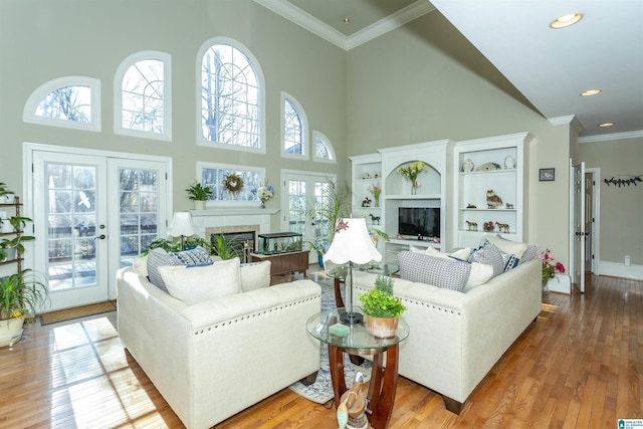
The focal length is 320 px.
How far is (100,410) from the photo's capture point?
2039 mm

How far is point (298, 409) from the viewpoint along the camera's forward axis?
79.9 inches

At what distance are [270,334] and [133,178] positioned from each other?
12.1ft

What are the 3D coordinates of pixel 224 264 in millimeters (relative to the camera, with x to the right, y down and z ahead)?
(-621, 322, 2064)

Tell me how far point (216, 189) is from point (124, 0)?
284 centimetres

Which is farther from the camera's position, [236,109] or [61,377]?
[236,109]

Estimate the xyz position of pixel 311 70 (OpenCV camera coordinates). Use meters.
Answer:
(-0.20, -3.04, 6.82)

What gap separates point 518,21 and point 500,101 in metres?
3.27

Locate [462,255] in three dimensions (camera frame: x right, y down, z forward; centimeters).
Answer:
(125, 36, 285)

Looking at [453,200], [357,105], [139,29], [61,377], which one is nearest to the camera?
[61,377]

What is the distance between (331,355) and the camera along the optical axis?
6.06 ft

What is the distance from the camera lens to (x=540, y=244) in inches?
195

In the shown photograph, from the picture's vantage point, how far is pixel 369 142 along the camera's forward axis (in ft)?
23.2

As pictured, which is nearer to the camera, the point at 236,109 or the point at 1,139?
the point at 1,139

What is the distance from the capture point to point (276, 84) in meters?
6.22

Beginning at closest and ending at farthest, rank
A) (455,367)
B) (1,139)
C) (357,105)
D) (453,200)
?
1. (455,367)
2. (1,139)
3. (453,200)
4. (357,105)

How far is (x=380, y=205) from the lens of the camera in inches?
267

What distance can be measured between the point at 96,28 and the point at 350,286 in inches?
184

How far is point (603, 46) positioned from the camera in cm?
261

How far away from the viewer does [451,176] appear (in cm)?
556

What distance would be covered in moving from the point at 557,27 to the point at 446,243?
368cm

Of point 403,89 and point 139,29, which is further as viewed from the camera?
point 403,89

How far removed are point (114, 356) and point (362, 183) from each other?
5.60 metres
